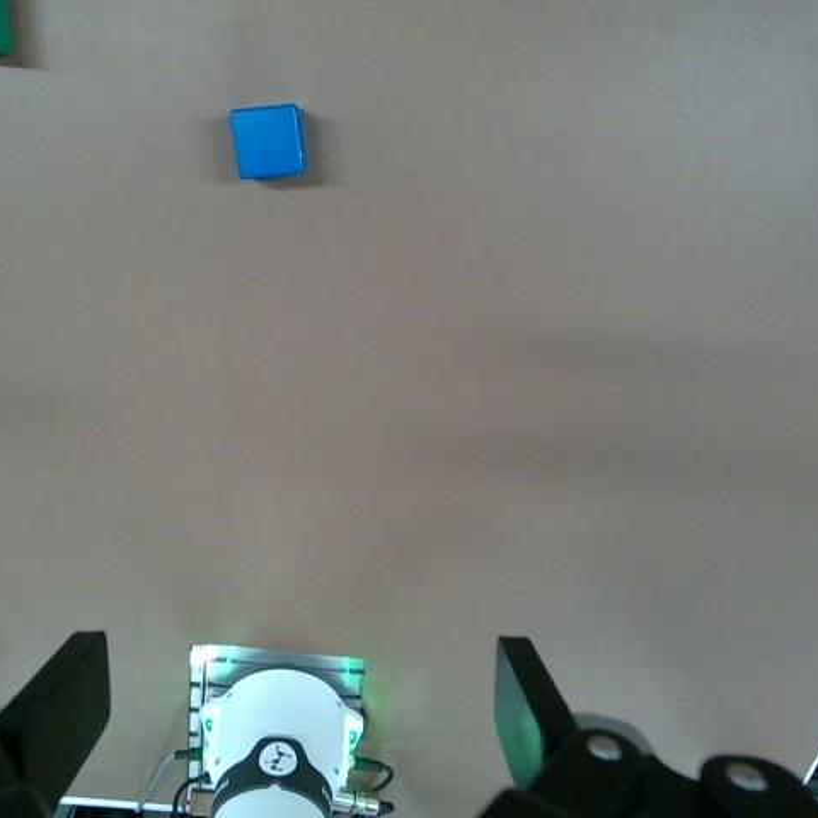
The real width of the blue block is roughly 5.5cm.
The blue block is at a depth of 49.2cm.
